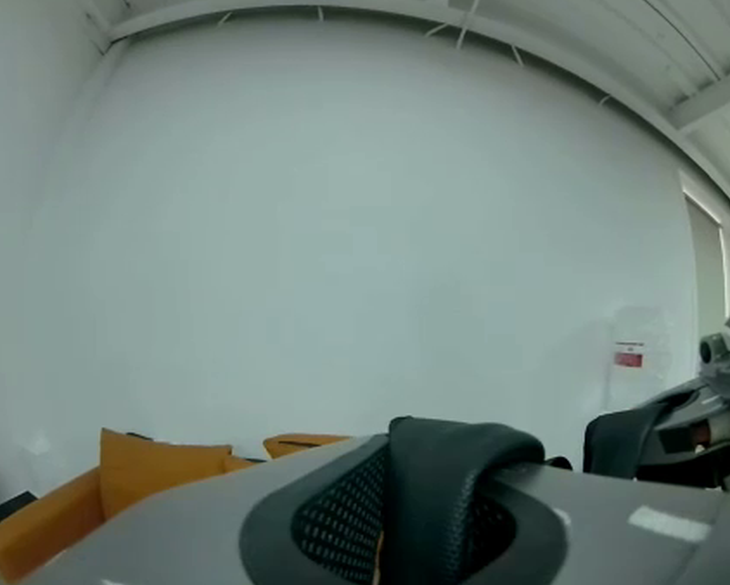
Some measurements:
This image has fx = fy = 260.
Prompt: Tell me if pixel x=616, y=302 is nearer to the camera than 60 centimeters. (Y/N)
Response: N.

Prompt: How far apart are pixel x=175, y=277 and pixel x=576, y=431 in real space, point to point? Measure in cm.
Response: 176.4 centimeters.

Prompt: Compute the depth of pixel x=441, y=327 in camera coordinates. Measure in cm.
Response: 88.1 centimeters.

